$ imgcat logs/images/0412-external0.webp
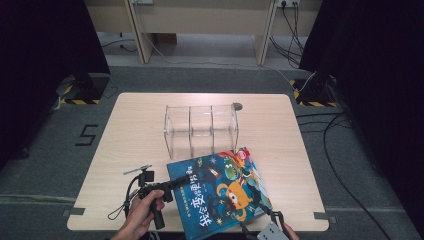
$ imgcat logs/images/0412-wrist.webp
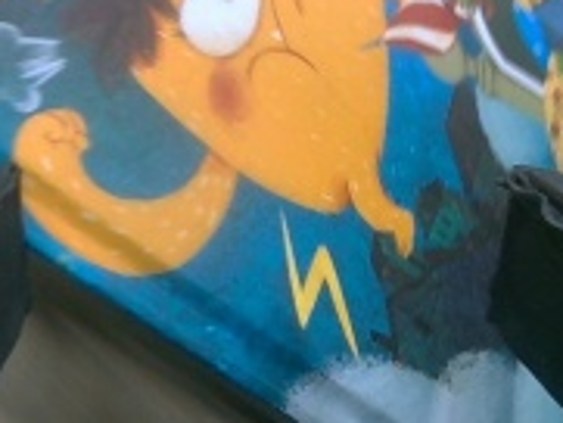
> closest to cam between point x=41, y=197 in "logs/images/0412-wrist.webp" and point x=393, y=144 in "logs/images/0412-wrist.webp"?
point x=41, y=197 in "logs/images/0412-wrist.webp"
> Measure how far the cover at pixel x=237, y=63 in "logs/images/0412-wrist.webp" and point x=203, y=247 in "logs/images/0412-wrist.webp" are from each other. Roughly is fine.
approx. 0.04 metres
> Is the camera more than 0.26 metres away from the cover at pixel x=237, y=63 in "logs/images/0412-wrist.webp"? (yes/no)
no
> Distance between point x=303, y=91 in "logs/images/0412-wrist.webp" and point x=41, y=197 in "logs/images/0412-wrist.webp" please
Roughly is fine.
approx. 0.07 metres
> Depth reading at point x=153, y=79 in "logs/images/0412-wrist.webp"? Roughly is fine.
approx. 0.14 metres
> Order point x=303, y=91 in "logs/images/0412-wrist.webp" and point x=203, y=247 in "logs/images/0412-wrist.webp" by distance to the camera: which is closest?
point x=203, y=247 in "logs/images/0412-wrist.webp"
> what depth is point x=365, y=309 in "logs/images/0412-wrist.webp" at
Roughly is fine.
approx. 0.14 metres
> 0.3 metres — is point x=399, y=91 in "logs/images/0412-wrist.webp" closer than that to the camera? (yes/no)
yes
